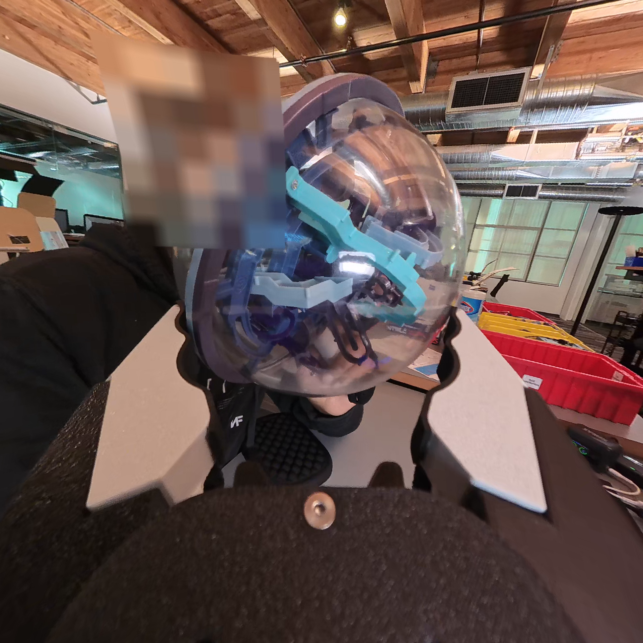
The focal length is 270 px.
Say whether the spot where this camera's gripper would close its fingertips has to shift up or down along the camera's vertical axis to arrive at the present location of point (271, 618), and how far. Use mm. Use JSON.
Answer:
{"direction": "down", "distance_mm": 56}

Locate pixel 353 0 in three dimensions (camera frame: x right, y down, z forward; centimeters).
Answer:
(32.4, -321.5, 270.2)

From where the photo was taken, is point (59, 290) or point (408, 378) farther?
point (408, 378)

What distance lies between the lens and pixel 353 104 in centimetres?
10.6

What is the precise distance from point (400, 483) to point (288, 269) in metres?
0.079

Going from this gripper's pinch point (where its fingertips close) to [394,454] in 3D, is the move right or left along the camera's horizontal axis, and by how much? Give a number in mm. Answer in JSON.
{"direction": "right", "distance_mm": 139}

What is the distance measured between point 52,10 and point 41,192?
2.551 meters

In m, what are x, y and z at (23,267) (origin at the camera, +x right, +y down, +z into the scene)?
(-0.307, -0.056, 0.278)

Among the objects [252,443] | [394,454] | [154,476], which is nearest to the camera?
[154,476]

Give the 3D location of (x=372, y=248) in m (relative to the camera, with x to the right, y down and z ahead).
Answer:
(0.020, -0.029, 0.108)

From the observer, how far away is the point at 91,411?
0.072 m

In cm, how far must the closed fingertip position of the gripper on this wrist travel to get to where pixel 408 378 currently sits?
68.7

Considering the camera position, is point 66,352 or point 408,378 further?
point 408,378

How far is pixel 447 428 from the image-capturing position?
68mm

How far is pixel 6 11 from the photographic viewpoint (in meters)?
3.237

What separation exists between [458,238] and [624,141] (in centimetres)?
645.8

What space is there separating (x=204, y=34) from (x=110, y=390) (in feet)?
16.393

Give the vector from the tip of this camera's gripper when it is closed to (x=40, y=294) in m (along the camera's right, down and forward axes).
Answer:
(-0.285, -0.013, 0.121)

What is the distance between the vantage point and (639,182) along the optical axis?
14.876 feet

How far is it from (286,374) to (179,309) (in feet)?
0.175

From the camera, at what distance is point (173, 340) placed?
98 mm

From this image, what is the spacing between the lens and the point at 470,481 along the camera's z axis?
0.059 metres

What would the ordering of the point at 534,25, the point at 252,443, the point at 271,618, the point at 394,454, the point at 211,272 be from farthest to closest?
the point at 534,25 > the point at 394,454 > the point at 252,443 > the point at 211,272 > the point at 271,618

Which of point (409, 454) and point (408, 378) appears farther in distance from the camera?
point (408, 378)

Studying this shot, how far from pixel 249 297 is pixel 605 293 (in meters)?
7.067

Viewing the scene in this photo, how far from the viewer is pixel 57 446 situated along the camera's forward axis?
6.4 cm

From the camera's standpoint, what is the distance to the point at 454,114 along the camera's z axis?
9.520 feet
